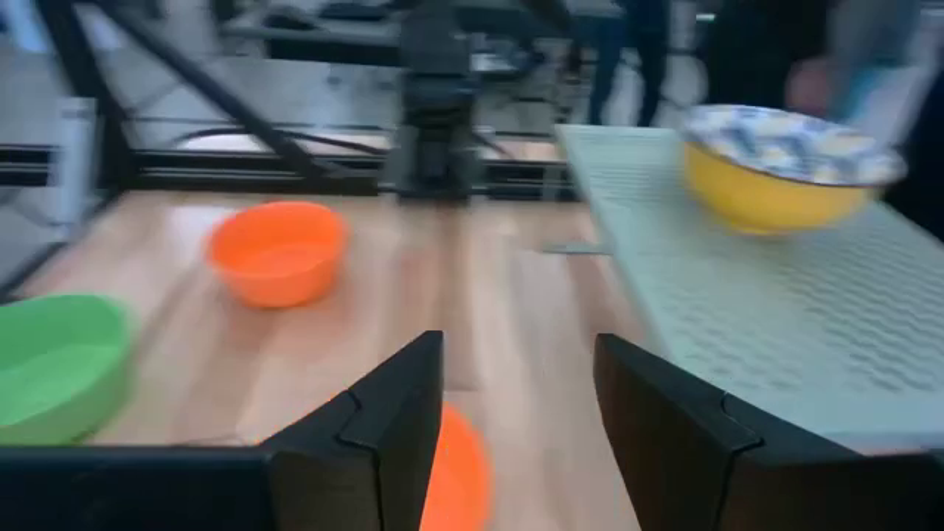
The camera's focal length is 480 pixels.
How far forward of the tool tip is the top orange bowl at [276, 244], along the tool axis? Round it.
Answer:
35 cm
Would the hand remain short of the green bowl at [64, 331] following a 28 cm forward move along its axis? Return a boolean.
Answer:
False
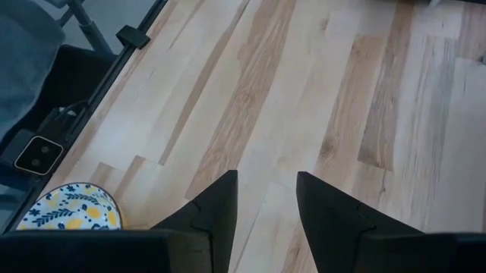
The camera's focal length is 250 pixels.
How far forward of the tool tip is the white floral bowl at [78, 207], along the tool axis? Round it.
Answer:
14 cm
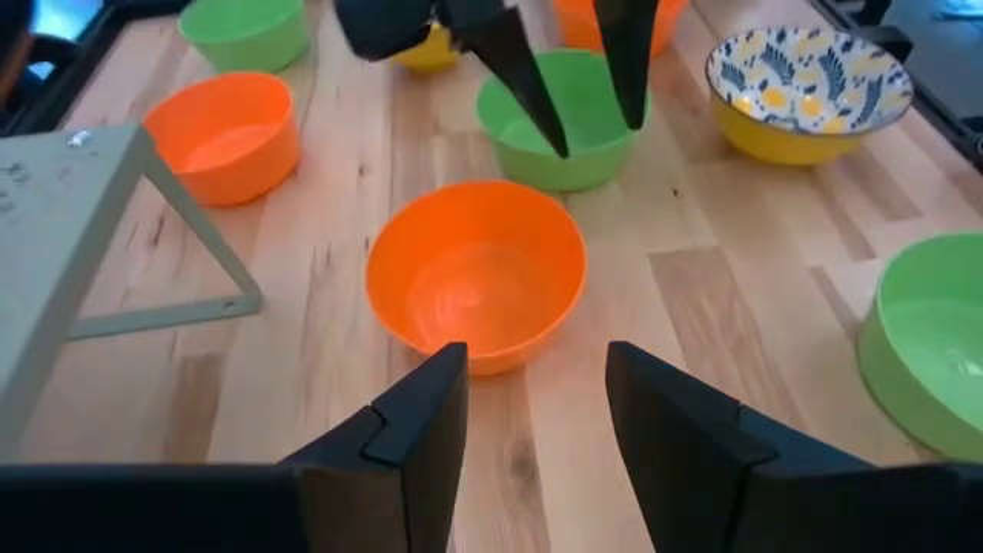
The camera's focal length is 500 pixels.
How far forward of the tool tip is the green bowl at [919, 344], along the tool axis? Round it.
Answer:
14 cm
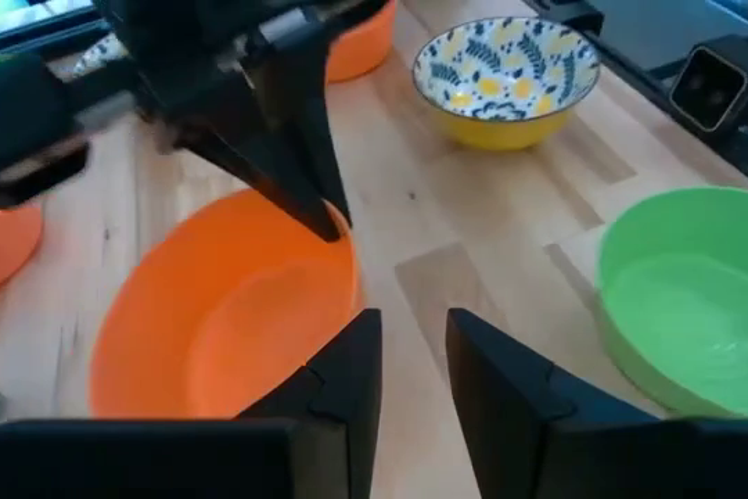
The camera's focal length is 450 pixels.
How far forward of the tool tip is the bright green mini bowl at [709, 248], along the tool axis? Round it.
Answer:
13 cm
